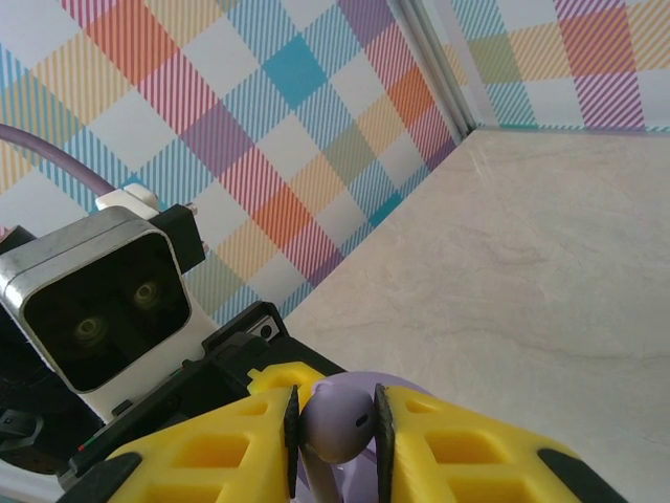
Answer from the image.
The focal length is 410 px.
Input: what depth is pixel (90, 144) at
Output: 22.8 inches.
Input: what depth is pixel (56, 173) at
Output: 22.4 inches.
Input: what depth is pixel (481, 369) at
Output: 18.0 inches.
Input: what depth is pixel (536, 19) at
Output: 23.3 inches.
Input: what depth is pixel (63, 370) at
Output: 4.4 inches.
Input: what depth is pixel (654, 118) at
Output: 22.2 inches.
